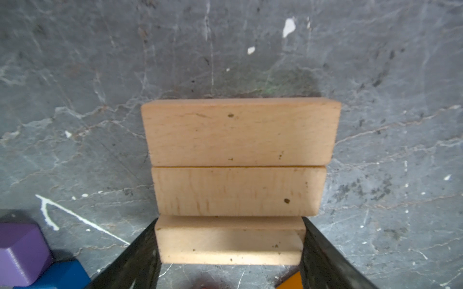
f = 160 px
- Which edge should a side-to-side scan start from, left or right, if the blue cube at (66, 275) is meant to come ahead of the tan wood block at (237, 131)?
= left
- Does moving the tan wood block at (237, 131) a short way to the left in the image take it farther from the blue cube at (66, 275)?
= no
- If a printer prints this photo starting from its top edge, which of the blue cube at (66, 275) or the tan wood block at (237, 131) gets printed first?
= the tan wood block
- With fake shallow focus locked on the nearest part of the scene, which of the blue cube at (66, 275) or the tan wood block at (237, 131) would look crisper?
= the tan wood block
